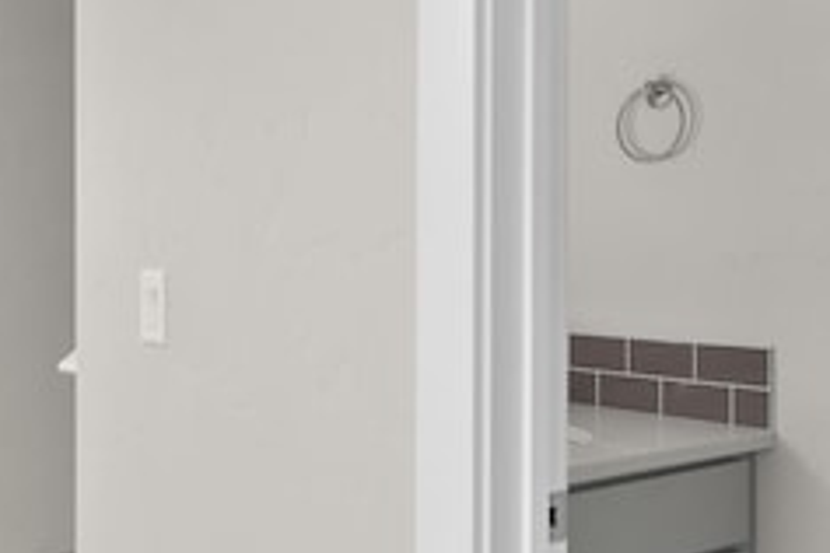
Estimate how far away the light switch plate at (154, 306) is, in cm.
172.6
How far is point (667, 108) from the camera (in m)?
2.209
